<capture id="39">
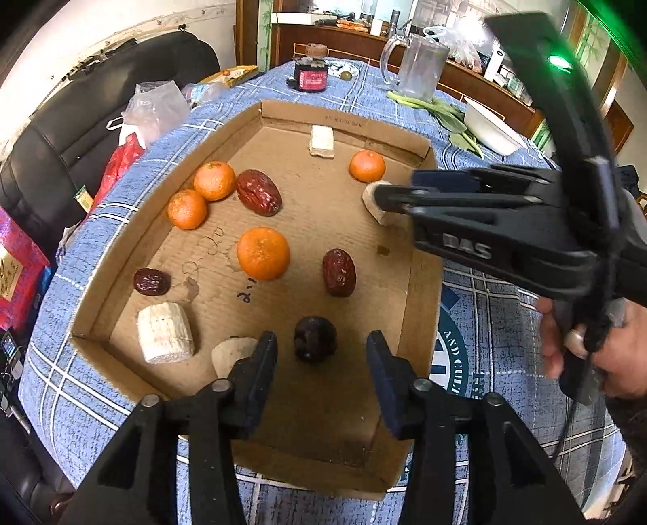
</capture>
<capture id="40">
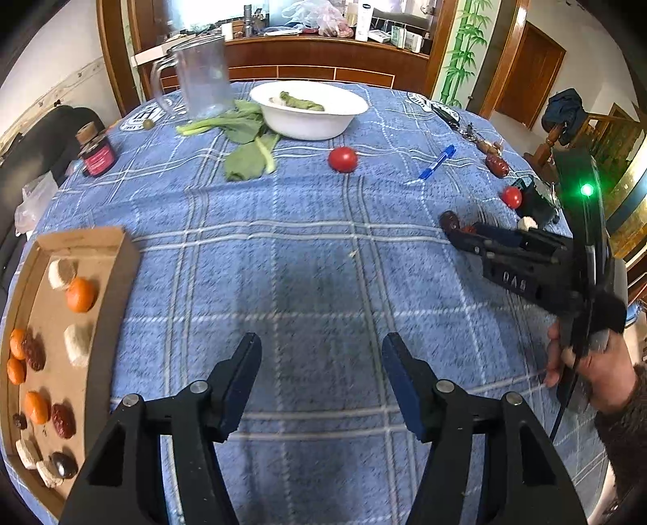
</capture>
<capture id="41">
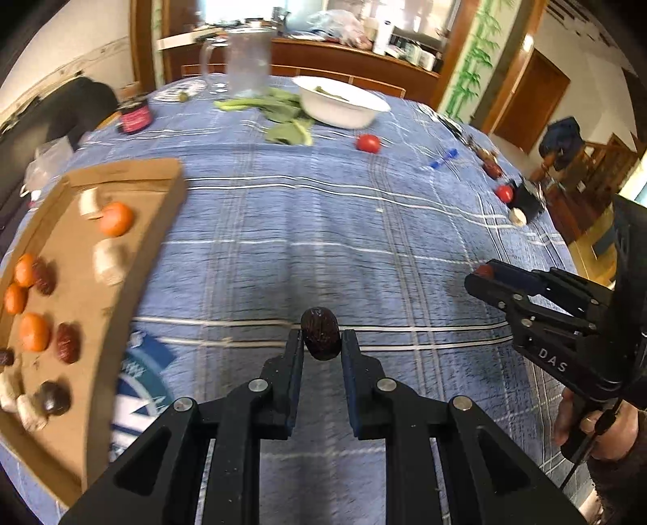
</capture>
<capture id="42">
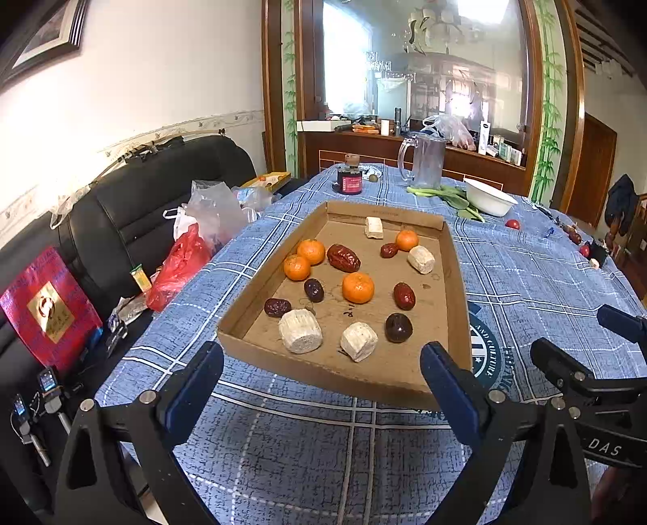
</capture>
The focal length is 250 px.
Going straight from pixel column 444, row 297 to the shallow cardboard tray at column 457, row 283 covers 2.8 centimetres.
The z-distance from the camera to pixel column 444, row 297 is 26.5 centimetres.
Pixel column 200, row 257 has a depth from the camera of 67.0 centimetres.
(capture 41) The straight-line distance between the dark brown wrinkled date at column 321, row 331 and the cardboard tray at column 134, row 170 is 24.2 centimetres.
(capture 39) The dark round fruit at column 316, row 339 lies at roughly 12.9 centimetres from the camera.
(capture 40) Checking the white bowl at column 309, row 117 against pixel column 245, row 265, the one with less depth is pixel column 245, row 265.
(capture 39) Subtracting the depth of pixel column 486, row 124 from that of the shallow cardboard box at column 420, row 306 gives -14.6 centimetres.
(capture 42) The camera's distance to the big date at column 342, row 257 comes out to 29.6 centimetres.
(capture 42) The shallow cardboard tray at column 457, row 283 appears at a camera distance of 24.4 centimetres.
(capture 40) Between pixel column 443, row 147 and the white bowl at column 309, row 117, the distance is 22.3 centimetres.
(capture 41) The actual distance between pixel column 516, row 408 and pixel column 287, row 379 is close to 21.2 centimetres.
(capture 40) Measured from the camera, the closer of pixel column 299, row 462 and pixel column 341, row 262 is pixel column 299, row 462.
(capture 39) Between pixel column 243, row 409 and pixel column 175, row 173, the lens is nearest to pixel column 243, row 409.
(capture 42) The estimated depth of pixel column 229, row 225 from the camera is 77.3 centimetres.
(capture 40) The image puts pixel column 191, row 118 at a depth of 29.4 centimetres.
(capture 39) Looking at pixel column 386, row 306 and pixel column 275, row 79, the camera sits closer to pixel column 386, row 306.
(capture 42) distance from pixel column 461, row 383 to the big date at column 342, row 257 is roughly 23.4 centimetres
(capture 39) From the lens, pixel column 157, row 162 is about 20.5 centimetres away.
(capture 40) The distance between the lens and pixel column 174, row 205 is 21.7 centimetres.
